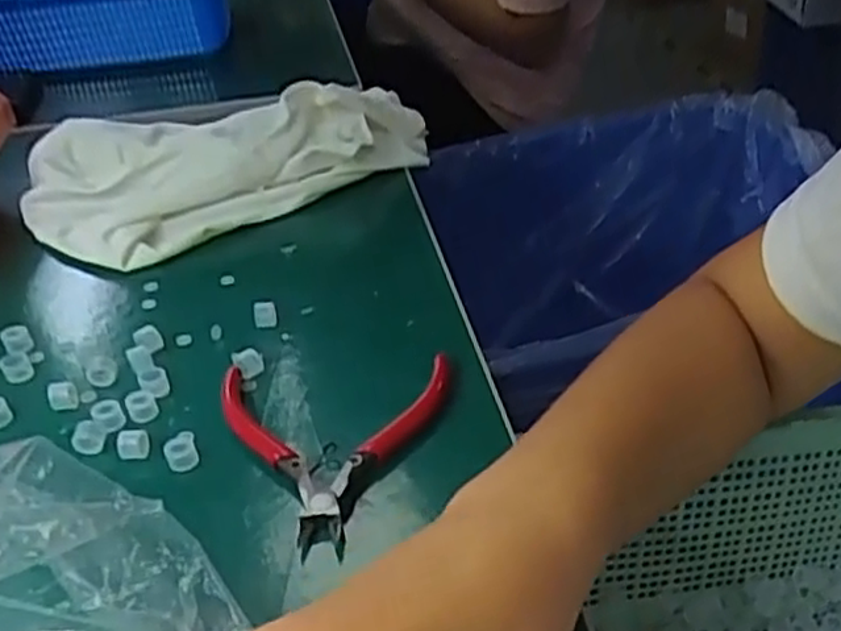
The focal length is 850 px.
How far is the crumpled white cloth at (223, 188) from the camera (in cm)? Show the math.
Edge pixels: (20, 208), (426, 142)
Actual size ≈ 26.0 cm
Apparent size = √((426 - 20)² + (208 - 142)²) = 411 px
Distance = focal length · actual size / apparent size = 850 · 26.0 / 411 = 53.8 cm
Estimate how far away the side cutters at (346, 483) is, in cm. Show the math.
Edge pixels: (220, 392), (449, 392)
Actual size ≈ 9.4 cm
Apparent size = 449 - 220 = 229 px
Distance = focal length · actual size / apparent size = 850 · 9.4 / 229 = 34.9 cm
